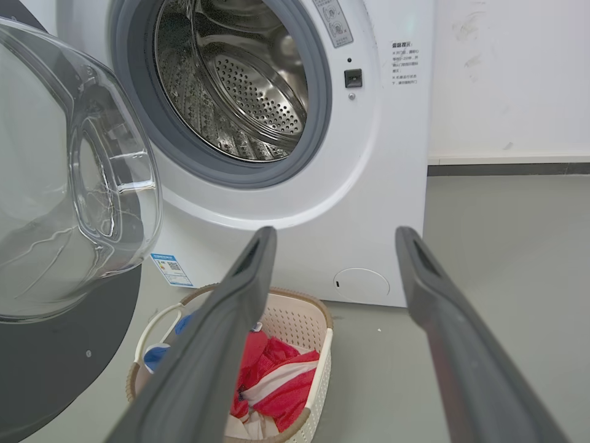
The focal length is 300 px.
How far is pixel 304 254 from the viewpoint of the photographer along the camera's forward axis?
0.589 m

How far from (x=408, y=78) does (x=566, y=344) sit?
1.863ft

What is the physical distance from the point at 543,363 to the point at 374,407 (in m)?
0.315

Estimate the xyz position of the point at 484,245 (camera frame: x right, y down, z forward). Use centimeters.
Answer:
(48.5, 6.3, 73.2)

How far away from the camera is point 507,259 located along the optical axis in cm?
68.1

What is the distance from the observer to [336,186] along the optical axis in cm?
48.9

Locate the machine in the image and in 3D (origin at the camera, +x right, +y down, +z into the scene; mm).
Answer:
(381, 184), at (129, -54, 444)

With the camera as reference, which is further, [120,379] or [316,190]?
[120,379]

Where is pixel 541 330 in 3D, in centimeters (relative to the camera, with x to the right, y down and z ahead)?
(47.7, 21.2, 53.4)

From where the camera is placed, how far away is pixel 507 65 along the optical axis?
0.763 m

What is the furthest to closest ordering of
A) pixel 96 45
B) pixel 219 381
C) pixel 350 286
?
pixel 350 286
pixel 96 45
pixel 219 381

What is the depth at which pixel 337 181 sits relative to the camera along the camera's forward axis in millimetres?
483

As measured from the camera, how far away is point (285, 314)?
58.8 centimetres

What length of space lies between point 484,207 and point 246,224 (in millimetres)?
701

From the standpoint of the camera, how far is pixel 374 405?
1.693 feet

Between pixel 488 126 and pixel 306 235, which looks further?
pixel 488 126

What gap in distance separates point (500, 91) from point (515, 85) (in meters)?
0.041

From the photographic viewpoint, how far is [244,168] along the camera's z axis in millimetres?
566
